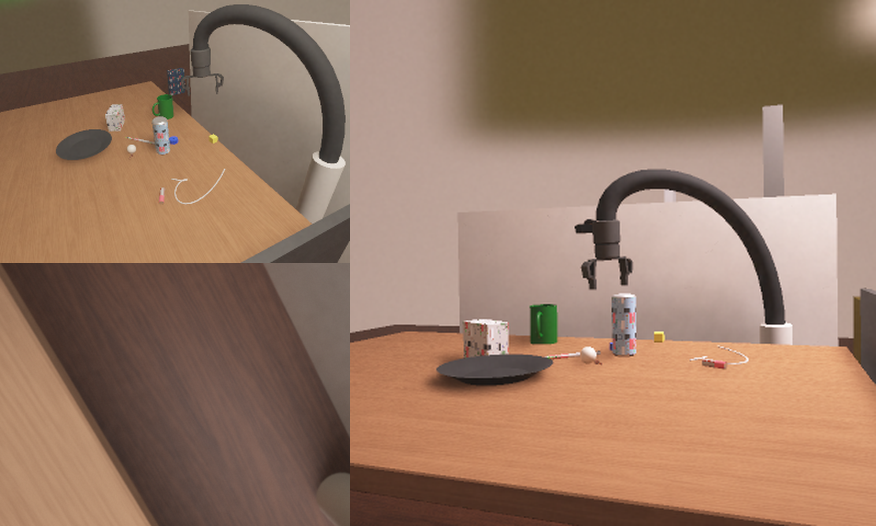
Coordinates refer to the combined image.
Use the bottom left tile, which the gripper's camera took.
the spot at pixel column 58, row 433 compared to the spot at pixel column 95, row 319, nearer	spot at pixel column 58, row 433
the spot at pixel column 225, row 293 camera distance (centimetres)	90
the spot at pixel column 6, row 343 camera range (centimetres)	28
the spot at pixel column 315, row 384 distance to camera (centimetres)	95
